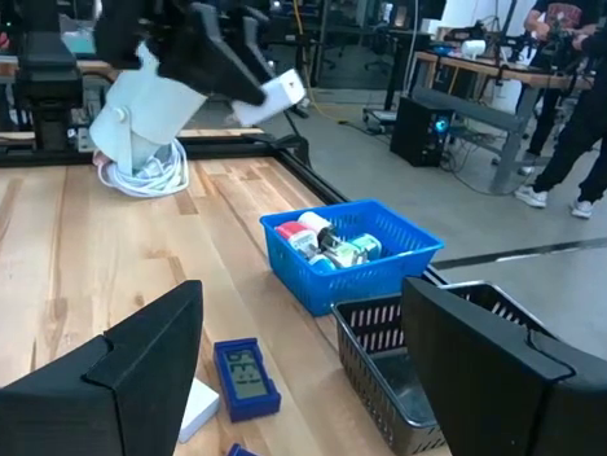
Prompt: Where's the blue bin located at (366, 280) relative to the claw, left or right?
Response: right

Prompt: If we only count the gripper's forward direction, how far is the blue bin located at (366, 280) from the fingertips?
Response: 0.25 m

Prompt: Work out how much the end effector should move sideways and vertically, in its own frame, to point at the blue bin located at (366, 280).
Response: right by 0.07 m; down by 0.12 m

